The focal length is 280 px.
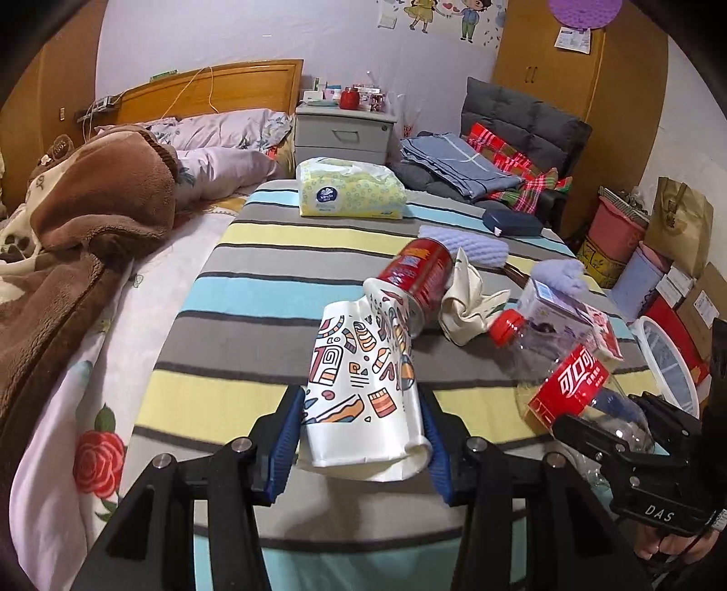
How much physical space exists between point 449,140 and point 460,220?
643 millimetres

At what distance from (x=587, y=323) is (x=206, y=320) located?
0.319m

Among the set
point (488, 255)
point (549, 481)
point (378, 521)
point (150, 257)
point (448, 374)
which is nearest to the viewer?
point (549, 481)

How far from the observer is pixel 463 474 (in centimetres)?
6.2

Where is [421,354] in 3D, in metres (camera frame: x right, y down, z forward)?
(0.045, 0.027, 0.203)

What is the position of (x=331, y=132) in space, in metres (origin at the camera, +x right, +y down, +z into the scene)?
(-0.112, -0.716, 0.905)

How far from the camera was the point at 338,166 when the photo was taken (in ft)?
0.999

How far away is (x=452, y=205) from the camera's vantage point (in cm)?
41.8

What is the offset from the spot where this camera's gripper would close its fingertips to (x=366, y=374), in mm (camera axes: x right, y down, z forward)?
(3, -15, -32)

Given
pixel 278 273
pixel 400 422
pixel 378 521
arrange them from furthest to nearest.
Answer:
pixel 278 273
pixel 378 521
pixel 400 422

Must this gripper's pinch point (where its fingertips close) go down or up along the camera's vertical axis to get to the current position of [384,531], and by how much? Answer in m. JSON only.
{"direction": "down", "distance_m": 0.077}

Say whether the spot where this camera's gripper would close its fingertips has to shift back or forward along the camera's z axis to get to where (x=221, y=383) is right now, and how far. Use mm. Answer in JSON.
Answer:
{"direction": "forward", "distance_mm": 30}

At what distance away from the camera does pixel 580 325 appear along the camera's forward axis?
187mm

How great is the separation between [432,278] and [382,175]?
19.7 cm

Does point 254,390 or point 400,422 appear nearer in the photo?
point 400,422

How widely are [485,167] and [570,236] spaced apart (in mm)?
583

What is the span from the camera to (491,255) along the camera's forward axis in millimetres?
291

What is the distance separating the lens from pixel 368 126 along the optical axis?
903 mm

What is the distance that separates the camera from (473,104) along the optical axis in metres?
0.699

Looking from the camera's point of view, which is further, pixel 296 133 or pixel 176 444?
pixel 296 133

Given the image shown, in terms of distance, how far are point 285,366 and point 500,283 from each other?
24.9 centimetres

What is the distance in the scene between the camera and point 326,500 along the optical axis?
0.124m

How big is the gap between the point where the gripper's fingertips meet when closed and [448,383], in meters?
0.087

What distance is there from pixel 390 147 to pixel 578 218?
2.916 feet

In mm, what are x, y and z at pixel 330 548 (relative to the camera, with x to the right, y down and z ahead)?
(-15, 116, 105)

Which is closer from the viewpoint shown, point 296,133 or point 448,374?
point 448,374

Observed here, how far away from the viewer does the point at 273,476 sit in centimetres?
6.3
